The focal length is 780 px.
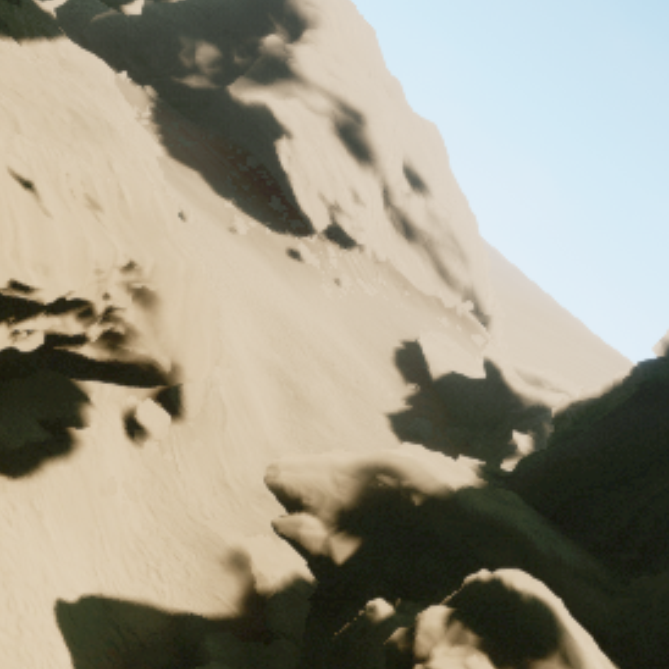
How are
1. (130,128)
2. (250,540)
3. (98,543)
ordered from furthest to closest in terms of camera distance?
(130,128) > (250,540) > (98,543)

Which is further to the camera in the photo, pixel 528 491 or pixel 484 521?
pixel 528 491

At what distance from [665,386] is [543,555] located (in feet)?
23.4

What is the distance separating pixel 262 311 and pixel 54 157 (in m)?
27.2

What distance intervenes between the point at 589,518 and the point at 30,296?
1572 cm

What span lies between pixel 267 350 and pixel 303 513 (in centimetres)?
2224

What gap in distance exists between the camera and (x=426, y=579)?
19.9 m

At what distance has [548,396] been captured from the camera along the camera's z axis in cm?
4477

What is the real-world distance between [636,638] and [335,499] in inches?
297

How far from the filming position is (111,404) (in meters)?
27.2

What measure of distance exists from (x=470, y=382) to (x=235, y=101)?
31.9m

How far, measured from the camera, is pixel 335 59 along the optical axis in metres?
73.3

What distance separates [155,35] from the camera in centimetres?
7129

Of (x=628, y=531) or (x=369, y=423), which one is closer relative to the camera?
(x=628, y=531)

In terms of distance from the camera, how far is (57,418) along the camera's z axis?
23.6 metres

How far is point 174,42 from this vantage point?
7010 cm

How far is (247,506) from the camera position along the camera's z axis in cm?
3045

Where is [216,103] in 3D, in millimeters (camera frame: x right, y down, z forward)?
(-10674, -20733, 66634)

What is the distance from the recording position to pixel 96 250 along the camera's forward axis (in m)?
18.5

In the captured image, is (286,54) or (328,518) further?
(286,54)

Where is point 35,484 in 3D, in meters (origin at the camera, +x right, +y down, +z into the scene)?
(-8.16, 3.90, 21.46)

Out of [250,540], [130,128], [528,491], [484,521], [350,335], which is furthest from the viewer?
[350,335]

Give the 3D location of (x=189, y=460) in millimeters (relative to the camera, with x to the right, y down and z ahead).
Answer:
(-5434, 4377, 29306)
